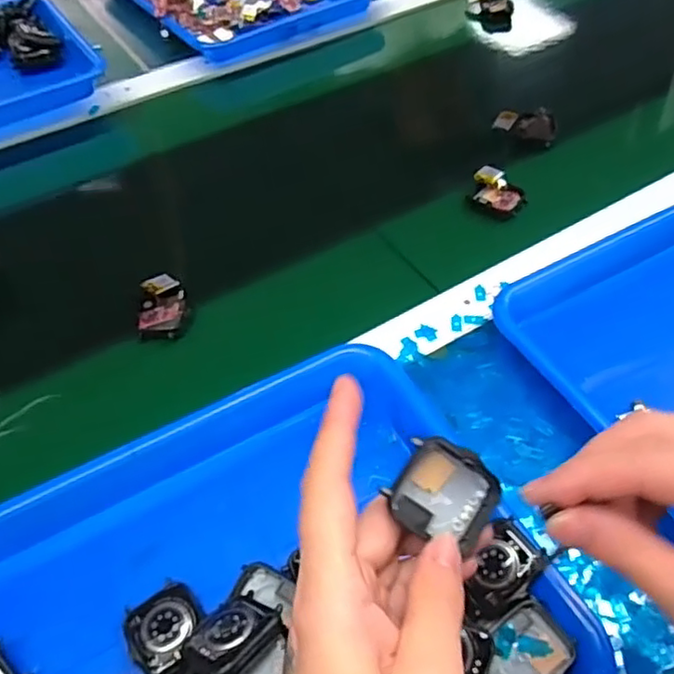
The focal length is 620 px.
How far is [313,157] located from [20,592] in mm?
903

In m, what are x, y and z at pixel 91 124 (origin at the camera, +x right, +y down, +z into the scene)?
(-0.247, -0.215, 0.676)

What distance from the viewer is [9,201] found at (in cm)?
67.3

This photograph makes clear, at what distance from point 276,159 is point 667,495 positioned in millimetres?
987

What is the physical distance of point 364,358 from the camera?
15.66 inches

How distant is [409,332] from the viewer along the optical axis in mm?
449

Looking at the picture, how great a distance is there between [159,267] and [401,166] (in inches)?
18.68

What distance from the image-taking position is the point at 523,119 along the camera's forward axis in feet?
1.96

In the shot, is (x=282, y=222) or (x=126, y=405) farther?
(x=282, y=222)

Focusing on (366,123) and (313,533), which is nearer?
(313,533)

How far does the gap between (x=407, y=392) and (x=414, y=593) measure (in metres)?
0.19

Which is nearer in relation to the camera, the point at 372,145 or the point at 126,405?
the point at 126,405

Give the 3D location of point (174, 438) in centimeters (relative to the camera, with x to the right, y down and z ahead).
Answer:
(-9.6, 6.1, 37.6)

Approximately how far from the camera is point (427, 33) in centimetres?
129.9

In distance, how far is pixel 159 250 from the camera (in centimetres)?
105.2

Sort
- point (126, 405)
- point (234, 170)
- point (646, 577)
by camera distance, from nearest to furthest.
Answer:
point (646, 577), point (126, 405), point (234, 170)

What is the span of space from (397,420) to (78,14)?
695 millimetres

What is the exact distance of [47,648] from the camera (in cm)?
32.4

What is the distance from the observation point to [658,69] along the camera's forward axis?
3.966 ft

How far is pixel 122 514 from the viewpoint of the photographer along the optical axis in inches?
14.16

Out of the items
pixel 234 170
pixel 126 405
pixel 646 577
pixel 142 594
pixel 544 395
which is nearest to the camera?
pixel 646 577

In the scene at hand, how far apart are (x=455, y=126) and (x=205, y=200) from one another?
49.3 centimetres

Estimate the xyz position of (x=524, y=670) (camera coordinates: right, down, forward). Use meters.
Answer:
(0.093, 0.165, 0.289)
